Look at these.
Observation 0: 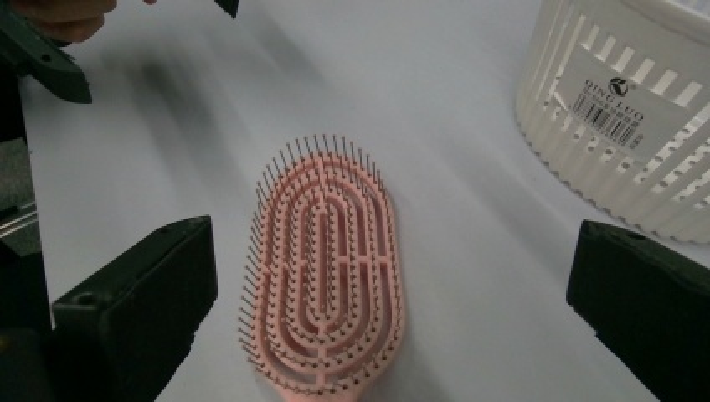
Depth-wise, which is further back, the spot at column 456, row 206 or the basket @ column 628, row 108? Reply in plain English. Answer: I'd go with the spot at column 456, row 206.
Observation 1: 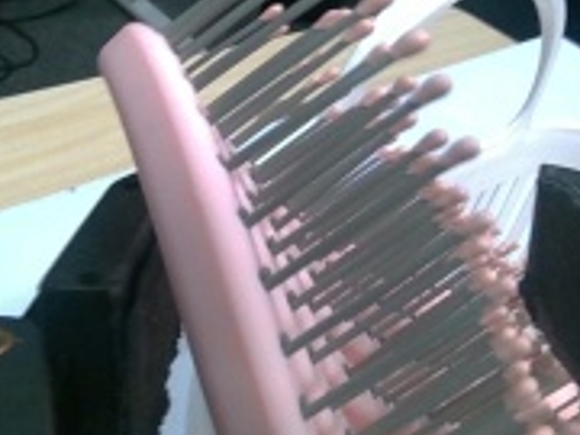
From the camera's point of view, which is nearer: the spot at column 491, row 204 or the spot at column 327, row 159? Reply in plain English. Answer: Looks like the spot at column 327, row 159.
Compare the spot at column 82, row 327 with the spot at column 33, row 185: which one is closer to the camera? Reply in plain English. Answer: The spot at column 82, row 327 is the nearer one.
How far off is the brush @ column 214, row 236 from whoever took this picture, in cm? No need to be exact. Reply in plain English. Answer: About 8 cm.
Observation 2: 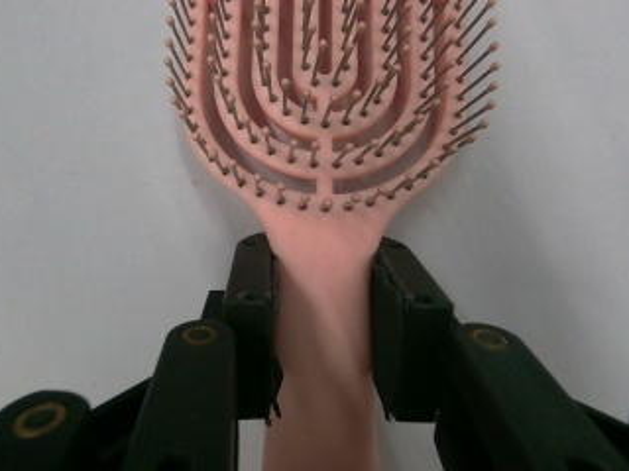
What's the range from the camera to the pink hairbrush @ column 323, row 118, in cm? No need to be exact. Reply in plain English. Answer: That's 8 cm.
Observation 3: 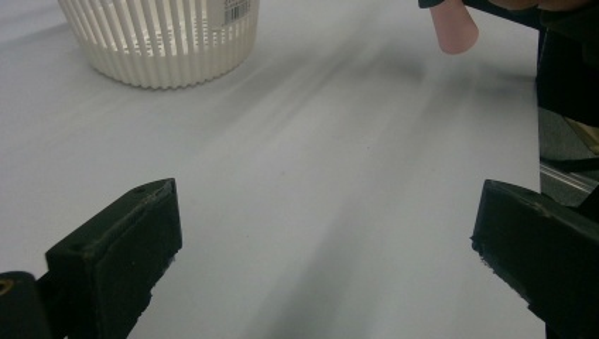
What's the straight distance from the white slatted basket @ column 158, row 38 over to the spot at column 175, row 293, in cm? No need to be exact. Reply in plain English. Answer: I get 16 cm.
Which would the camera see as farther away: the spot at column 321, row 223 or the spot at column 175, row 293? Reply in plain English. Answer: The spot at column 321, row 223 is more distant.
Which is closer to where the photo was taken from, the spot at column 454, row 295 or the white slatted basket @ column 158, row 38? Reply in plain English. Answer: The spot at column 454, row 295 is the nearer one.
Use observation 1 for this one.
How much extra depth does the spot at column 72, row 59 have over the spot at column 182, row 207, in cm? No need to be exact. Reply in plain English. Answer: Roughly 149 cm farther from the camera.
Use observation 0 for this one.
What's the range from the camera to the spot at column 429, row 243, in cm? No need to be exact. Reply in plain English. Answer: 19 cm, roughly.
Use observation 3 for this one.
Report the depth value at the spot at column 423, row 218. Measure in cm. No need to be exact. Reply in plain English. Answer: Close to 20 cm.
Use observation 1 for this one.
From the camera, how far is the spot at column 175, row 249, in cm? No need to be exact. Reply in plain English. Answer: Close to 8 cm.
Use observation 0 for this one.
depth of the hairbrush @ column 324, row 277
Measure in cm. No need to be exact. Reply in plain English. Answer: About 17 cm.
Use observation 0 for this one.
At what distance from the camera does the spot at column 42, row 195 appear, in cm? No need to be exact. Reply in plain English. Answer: 23 cm, roughly.
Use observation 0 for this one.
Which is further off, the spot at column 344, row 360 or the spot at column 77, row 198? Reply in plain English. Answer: The spot at column 77, row 198 is farther.
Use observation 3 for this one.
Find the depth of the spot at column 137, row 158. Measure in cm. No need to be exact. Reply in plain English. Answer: That's 19 cm.
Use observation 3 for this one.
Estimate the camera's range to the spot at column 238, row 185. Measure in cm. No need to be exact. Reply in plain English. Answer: I'd estimate 19 cm.
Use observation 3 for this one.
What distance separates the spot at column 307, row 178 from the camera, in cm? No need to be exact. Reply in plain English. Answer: 21 cm.
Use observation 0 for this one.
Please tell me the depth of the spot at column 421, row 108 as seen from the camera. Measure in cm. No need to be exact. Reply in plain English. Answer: That's 24 cm.
